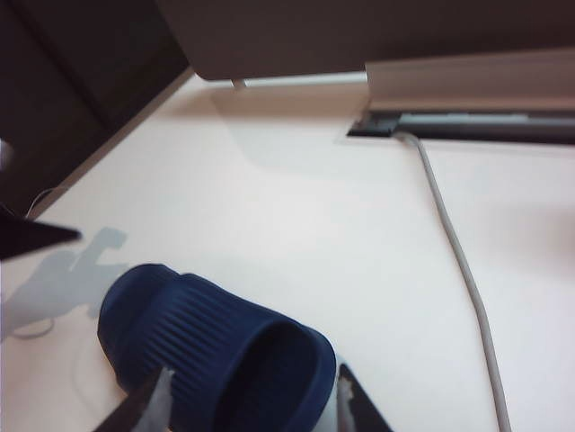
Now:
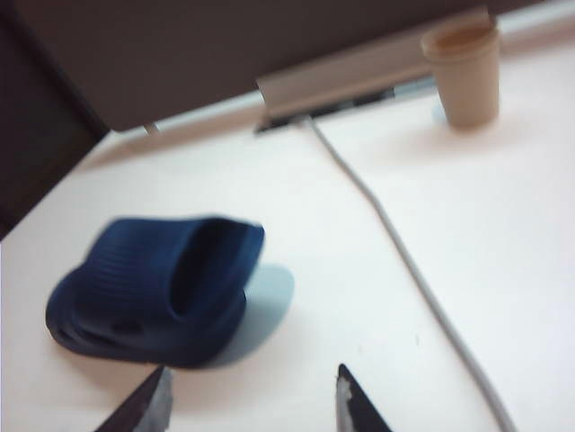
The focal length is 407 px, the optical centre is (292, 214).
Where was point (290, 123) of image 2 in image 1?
[392, 137]
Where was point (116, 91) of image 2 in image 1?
[207, 39]
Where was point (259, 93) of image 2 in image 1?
[364, 74]
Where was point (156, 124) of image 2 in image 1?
[245, 80]
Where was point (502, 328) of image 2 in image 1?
out of view
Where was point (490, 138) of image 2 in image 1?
out of view
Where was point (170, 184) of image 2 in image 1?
[245, 172]
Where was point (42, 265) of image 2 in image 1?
[108, 232]
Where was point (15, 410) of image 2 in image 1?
[58, 414]
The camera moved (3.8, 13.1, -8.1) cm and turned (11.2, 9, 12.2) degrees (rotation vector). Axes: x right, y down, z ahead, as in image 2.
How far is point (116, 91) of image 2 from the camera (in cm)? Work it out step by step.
Match in image 1: (207, 39)
Lens distortion: small
Corrected for the turn = (207, 39) rotated by (-11.2, -9, -12.2) degrees = (118, 148)
Shift in y = 148 − 91 = 57 px
Pixels from centre = 148 − 214 = -66 px
Depth = (focal length × move down − pixels from centre × move ahead) / shift = (407 × 13.1 − (-66) × (-8.1)) / 57 = (5331.7 − 534.6) / 57 = 4797.1 / 57 = 84.2 cm
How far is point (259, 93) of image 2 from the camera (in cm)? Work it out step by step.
Match in image 1: (364, 74)
Lens distortion: small
Corrected for the turn = (364, 74) rotated by (-11.2, -9, -12.2) degrees = (277, 154)
Shift in y = 154 − 93 = 61 px
Pixels from centre = 154 − 214 = -60 px
Depth = (focal length × move down − pixels from centre × move ahead) / shift = (407 × 13.1 − (-60) × (-8.1)) / 61 = (5331.7 − 486) / 61 = 4845.7 / 61 = 79.4 cm
